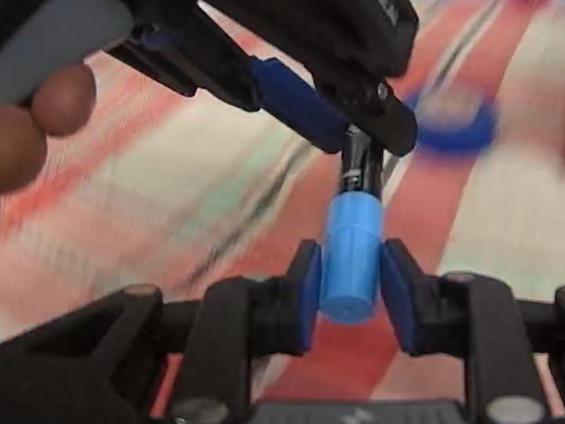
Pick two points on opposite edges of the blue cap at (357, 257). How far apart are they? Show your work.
True size ≈ 1.3 cm
Opposite edges: (323, 255), (378, 259)
Apparent size = √((378 - 323)² + (259 - 255)²) = 55 px
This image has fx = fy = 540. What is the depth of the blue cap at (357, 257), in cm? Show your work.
Distance = focal length × true size / apparent size = 540 × 1.3 / 55 = 12.8 cm
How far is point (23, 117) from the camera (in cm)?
10.5
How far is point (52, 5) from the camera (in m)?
0.104
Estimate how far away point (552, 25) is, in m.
0.420
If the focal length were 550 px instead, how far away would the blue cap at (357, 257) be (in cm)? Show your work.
Distance = focal length × true size / apparent size = 550 × 1.3 / 55 = 13.0 cm
